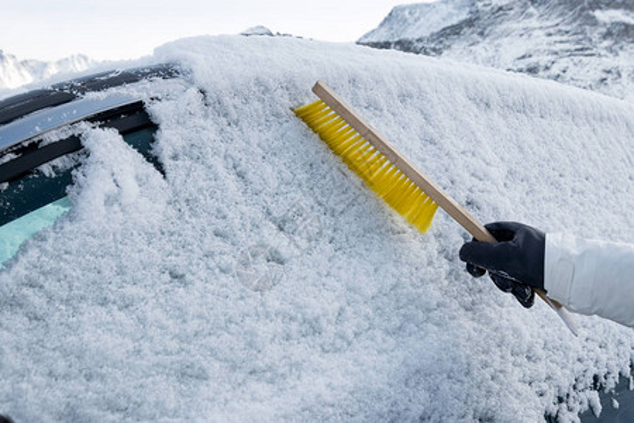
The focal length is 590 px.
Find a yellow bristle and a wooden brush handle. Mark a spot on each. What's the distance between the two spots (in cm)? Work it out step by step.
Yellow bristle: at (369, 165), depth ≈ 76.1 cm
Wooden brush handle: at (414, 176), depth ≈ 74.1 cm
Difference in the image plane ≈ 5.7 cm
Depth difference = 76.1 - 74.1 = 2.0 cm
Total distance = √(difference in the image plane² + depth difference²) = √(5.7² + 2.0²) = 6.0 cm
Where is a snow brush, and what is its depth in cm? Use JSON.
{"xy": [392, 171], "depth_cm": 76.3}
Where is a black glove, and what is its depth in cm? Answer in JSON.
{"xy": [509, 260], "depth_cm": 68.2}
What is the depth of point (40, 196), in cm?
58.9
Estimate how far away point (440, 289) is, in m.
0.69
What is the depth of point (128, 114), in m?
0.66
